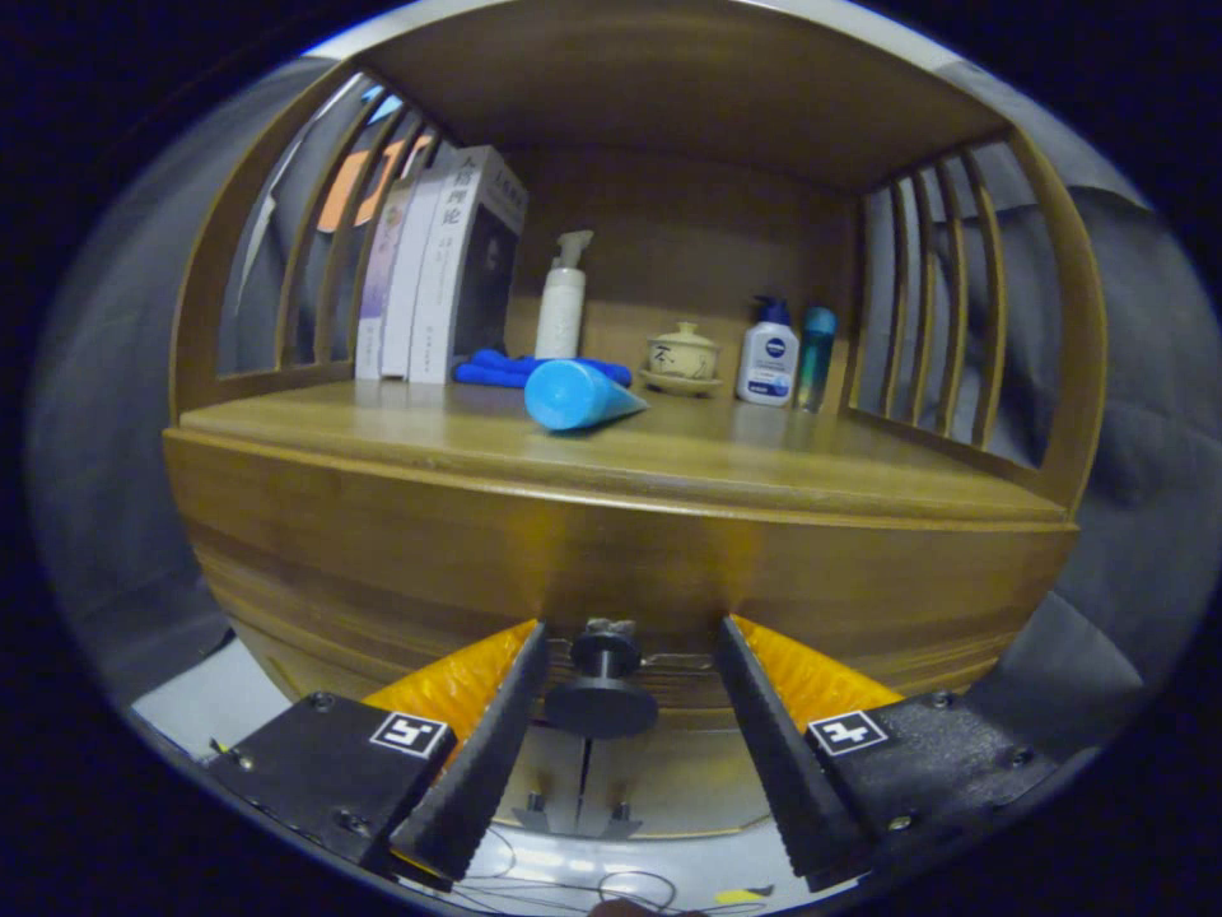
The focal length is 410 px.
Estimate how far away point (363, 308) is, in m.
0.28
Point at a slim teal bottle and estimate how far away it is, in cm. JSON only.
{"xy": [821, 320], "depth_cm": 40.8}
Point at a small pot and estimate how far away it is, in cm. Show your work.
Pixel: (680, 358)
Endpoints: (648, 345), (716, 354)
Span in pixels = sqrt((716 - 648)^2 + (354 - 345)^2) = 69 px
True span: about 6.6 cm
Depth = focal length * true span / span in pixels = 410 * 6.6 / 69 = 39.2 cm
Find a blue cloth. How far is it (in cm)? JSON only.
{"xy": [488, 371], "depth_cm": 31.3}
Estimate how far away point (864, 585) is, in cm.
13.3
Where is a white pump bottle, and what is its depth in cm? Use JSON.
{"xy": [567, 282], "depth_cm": 37.9}
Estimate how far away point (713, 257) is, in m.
0.41
